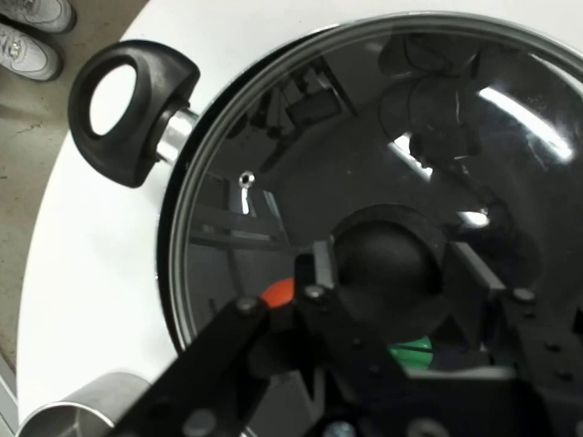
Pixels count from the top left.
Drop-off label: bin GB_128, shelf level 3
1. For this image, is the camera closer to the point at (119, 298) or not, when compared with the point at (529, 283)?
No
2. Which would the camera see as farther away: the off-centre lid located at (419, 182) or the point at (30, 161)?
point at (30, 161)
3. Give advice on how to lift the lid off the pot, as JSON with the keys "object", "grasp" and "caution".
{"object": "glass lid", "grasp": "close the fingers around the black knob in the middle and lift straight up", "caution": "keep it level and set it down gently, as glass can break"}
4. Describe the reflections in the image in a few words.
Bright ceiling lights reflected on glass
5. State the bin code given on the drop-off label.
The bin code on the label is GB_128.
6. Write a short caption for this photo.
Gripper above a lidded pot
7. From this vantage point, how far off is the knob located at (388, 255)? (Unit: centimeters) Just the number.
16.4
